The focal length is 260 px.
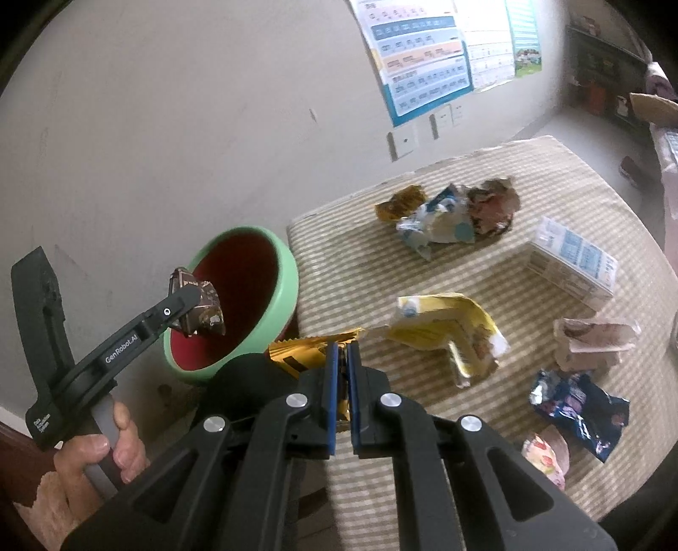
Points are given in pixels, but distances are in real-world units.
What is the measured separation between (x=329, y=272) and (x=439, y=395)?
19.0 cm

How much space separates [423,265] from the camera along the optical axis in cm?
28.1

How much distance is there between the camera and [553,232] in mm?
200

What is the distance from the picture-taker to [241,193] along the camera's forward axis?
1.626 ft

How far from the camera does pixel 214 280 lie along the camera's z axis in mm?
435

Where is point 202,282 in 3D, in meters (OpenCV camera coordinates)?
(-0.124, -0.003, 0.213)

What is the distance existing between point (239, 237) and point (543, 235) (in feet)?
1.352

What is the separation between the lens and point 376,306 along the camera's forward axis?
27.5cm

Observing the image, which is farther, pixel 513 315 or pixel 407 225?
pixel 407 225

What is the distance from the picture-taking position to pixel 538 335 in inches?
7.69

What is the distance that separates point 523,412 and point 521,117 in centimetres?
133.8

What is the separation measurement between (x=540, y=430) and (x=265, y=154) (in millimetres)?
605

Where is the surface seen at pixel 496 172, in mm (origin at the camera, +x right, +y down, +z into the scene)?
(237, -172, 315)

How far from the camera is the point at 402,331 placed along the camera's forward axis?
0.229 m

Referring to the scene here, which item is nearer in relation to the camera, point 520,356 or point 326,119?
point 520,356

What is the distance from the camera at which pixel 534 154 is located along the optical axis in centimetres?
30.9

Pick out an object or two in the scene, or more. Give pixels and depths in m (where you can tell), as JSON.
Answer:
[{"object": "half-hidden gold wrapper", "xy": [305, 352], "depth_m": 0.123}, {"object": "blue chart poster", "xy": [424, 63]}, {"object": "checked tablecloth", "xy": [551, 177], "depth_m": 0.275}]

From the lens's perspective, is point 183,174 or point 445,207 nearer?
point 445,207
